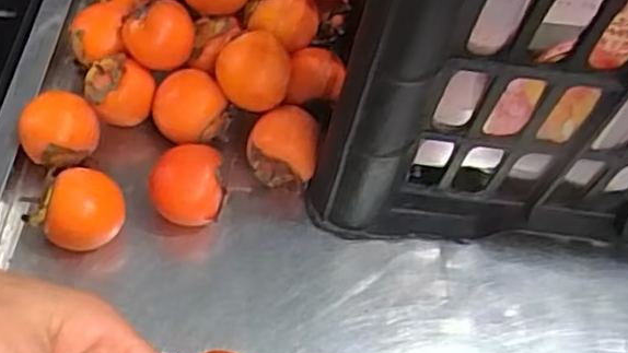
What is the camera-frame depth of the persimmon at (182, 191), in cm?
41.4
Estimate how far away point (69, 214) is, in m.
0.39
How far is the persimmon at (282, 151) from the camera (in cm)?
42.8
